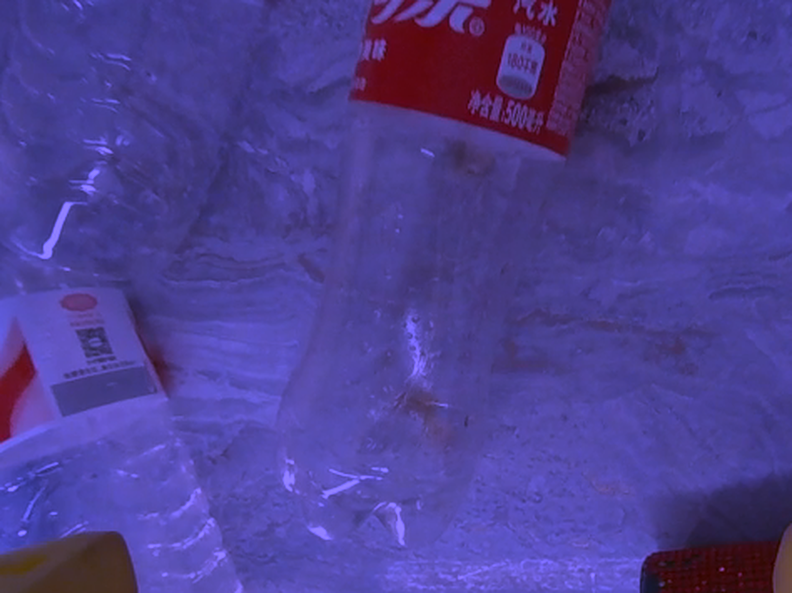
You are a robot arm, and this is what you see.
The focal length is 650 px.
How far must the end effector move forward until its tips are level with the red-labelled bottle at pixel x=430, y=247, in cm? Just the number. 14.1
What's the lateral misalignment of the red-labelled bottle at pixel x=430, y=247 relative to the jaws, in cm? left by 0.7
